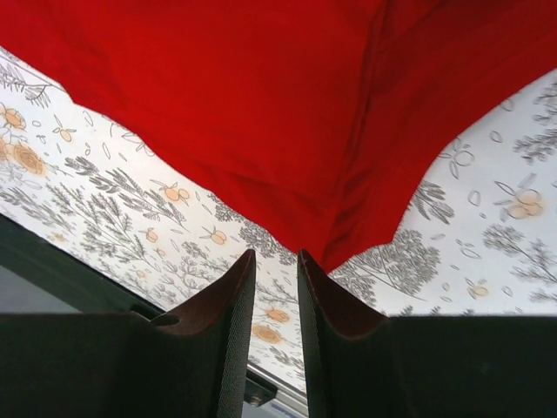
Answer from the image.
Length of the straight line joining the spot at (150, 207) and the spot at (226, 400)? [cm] 21.6 cm
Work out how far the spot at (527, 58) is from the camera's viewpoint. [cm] 12.7 cm
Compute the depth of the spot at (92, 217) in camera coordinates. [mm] 305 mm
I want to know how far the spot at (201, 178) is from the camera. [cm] 20.0 cm
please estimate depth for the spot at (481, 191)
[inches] 6.7 in
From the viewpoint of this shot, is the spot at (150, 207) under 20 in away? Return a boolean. True
